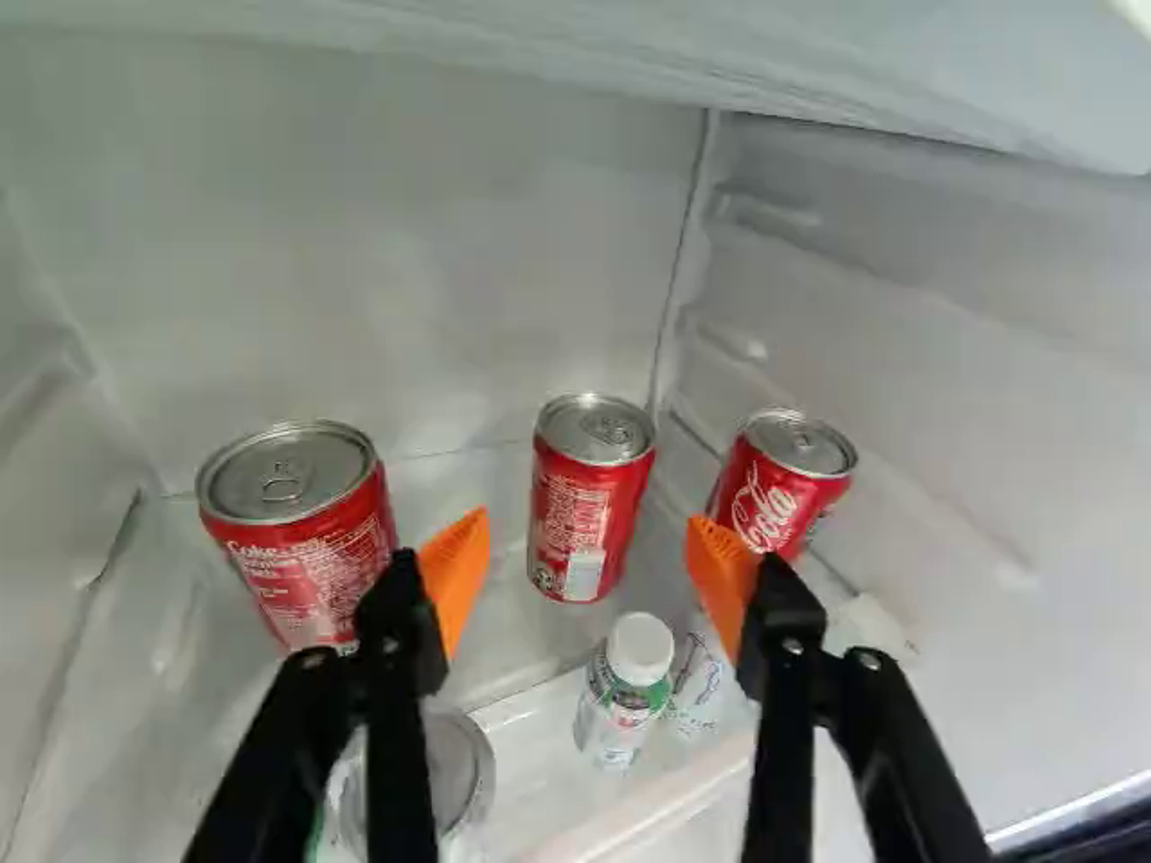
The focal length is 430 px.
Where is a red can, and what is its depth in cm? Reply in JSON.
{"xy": [590, 504], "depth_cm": 18.9}
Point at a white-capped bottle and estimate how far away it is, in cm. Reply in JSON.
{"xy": [623, 696], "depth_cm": 25.8}
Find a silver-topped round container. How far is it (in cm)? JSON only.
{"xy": [448, 775], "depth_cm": 18.2}
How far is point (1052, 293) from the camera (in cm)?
16.2
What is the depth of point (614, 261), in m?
0.315
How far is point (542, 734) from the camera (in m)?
0.336
